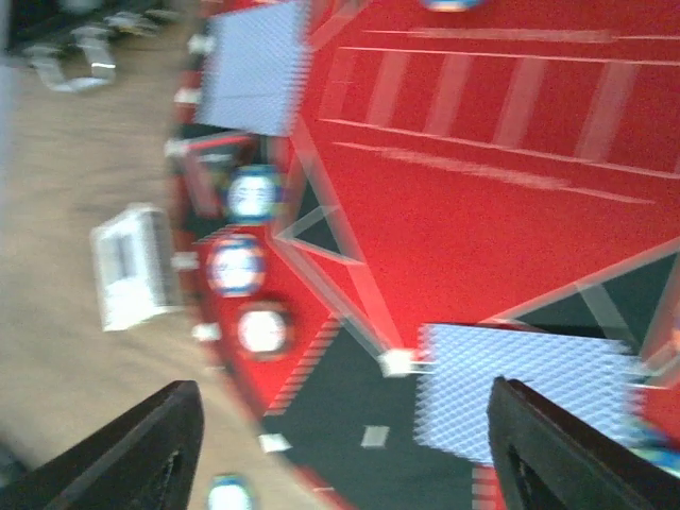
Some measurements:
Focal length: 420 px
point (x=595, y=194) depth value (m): 0.18
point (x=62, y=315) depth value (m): 0.42
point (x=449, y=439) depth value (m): 0.21
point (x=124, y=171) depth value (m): 0.37
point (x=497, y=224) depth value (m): 0.20
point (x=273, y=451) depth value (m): 0.27
